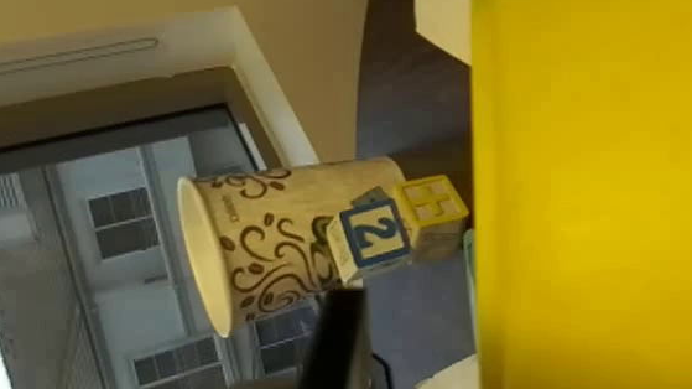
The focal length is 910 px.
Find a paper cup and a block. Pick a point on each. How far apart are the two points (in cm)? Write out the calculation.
Paper cup: pixel (253, 216), depth ≈ 45.7 cm
Block: pixel (368, 243), depth ≈ 43.7 cm
Gap in the image plane ≈ 6.1 cm
Depth gap = 45.7 − 43.7 = 2.0 cm
Distance = √(gap in the image plane² + depth gap²) = √(6.1² + 2.0²) = 6.4 cm
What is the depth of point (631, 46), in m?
0.139
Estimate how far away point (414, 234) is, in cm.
43.9
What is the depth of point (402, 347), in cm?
58.7
